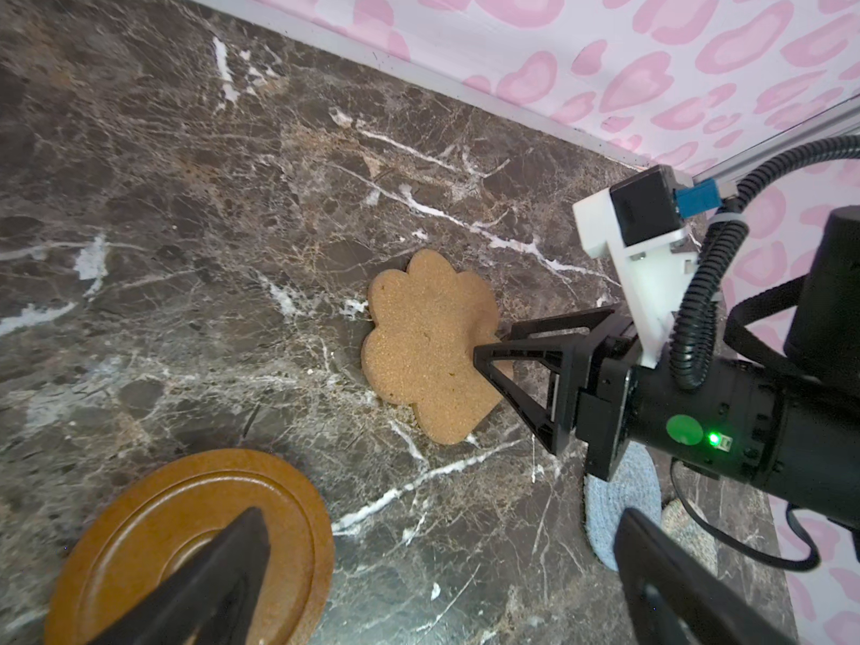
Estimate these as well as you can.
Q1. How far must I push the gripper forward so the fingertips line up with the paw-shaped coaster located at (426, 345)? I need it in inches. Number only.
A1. 6.1

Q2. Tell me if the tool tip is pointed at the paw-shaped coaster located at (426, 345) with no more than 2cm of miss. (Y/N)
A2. N

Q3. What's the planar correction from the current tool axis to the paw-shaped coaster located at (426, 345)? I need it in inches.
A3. 0.2 left and 1.5 down

